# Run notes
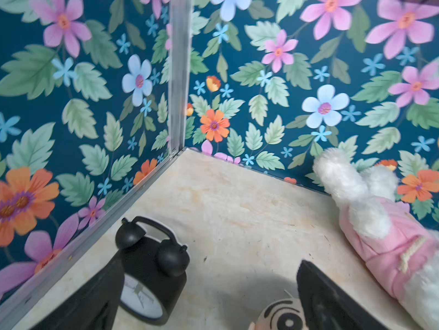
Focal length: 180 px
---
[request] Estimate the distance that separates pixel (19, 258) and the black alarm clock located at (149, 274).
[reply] 210 millimeters
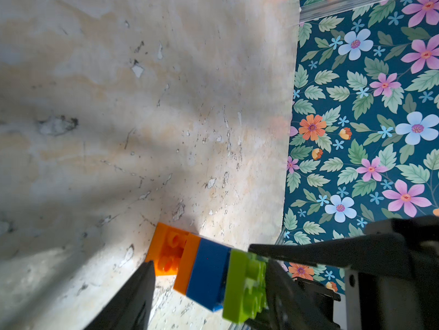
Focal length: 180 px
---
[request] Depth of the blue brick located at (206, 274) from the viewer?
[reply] 103 millimeters
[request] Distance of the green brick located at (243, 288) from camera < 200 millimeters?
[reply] yes
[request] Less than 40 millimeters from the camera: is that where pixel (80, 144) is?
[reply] no
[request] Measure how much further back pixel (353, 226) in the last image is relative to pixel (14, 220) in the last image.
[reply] 580 millimeters
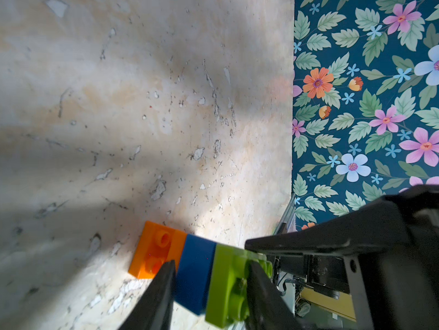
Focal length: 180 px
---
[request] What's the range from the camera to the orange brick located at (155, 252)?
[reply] 111 millimeters
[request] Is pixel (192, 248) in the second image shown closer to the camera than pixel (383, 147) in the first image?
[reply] yes
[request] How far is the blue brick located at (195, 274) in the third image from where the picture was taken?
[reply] 90 millimeters
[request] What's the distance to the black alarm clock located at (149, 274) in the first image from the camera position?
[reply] 176 millimeters
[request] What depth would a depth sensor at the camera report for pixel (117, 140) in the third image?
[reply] 104 millimeters
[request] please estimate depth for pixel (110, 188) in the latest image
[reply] 101 millimeters
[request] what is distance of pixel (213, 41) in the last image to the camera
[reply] 185 millimeters
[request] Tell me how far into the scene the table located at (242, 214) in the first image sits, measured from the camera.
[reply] 370 millimeters
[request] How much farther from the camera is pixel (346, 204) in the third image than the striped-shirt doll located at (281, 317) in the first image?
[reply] 471 millimeters
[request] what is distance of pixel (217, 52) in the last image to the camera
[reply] 192 millimeters
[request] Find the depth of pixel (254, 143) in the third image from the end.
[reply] 491 millimeters
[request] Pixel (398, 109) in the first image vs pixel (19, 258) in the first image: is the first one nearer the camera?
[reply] no
